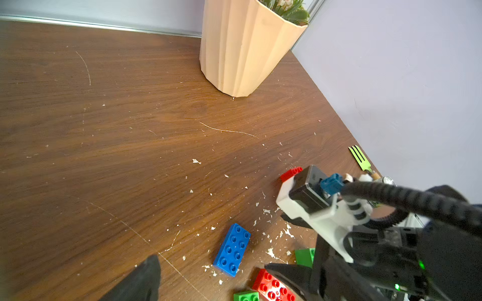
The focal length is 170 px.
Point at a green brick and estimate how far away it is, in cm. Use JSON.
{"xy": [305, 255], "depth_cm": 30.5}
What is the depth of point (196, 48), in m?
0.440
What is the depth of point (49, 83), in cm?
25.1
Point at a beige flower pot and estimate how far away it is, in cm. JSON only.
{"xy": [248, 38], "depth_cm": 29.0}
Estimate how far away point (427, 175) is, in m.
0.555
